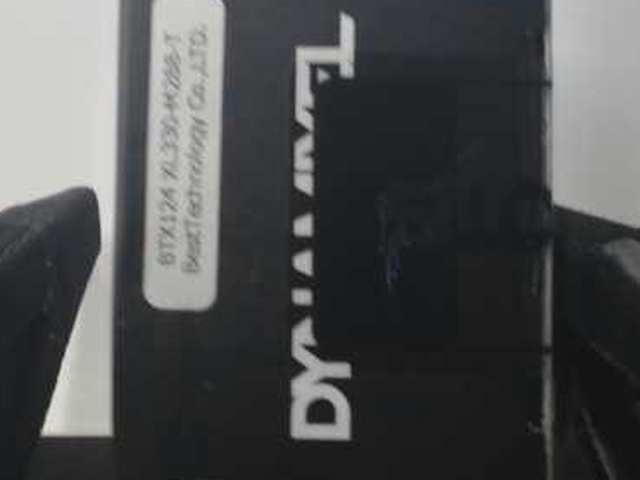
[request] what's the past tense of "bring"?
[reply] it's "brought"
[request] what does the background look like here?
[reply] it's a plain, pale grey-white surface with nothing else on it.
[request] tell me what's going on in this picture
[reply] a black, box-like object with big white lettering and a pale printed label fills most of the view, turned so the text runs sideways. dark gripper fingers sit on either side of it. the image is a bit blurry, and a dark patch covers part of the big lettering.
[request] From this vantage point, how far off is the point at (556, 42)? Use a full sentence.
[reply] The point at (556, 42) appears at a camera distance of 18.1 cm.
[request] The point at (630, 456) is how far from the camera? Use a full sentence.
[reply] Along the camera's viewing axis, the point at (630, 456) is 13.1 cm out.
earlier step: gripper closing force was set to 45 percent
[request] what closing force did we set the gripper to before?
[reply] the gripper closing force was set to 45 percent.
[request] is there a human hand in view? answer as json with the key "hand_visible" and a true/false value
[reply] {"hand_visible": false}
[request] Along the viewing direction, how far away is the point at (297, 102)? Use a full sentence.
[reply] The estimated depth of the point at (297, 102) from the camera is 12.7 cm.
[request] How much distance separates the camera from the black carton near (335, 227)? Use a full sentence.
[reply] The photo places the black carton near (335, 227) at a depth of 12.2 cm.
